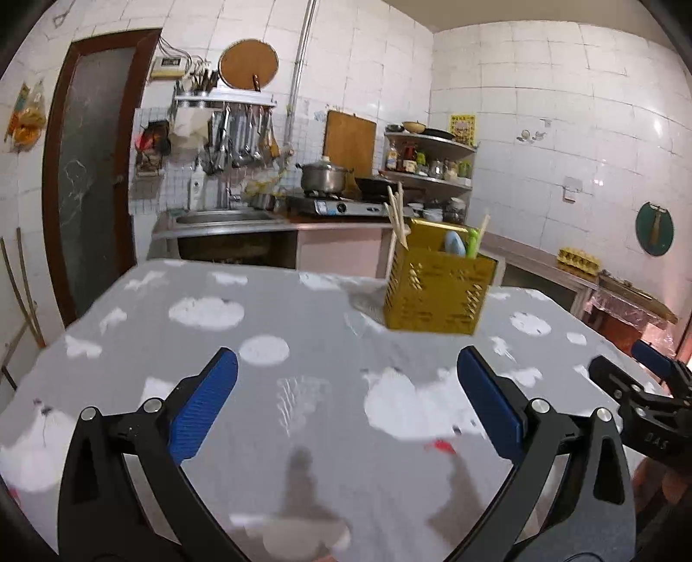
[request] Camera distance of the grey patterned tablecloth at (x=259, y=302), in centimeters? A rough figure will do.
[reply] 42 centimeters.
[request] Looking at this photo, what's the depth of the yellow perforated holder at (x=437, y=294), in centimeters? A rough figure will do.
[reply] 39 centimeters.
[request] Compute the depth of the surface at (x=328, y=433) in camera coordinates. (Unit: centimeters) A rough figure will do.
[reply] 21 centimeters.
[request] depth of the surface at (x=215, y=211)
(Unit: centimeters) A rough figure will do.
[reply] 125 centimeters.
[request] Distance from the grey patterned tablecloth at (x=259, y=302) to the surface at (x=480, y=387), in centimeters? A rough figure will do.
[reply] 39 centimeters.
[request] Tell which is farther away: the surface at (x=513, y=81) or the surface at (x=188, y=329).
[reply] The surface at (x=513, y=81).
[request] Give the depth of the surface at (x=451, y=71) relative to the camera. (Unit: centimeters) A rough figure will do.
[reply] 178 centimeters.
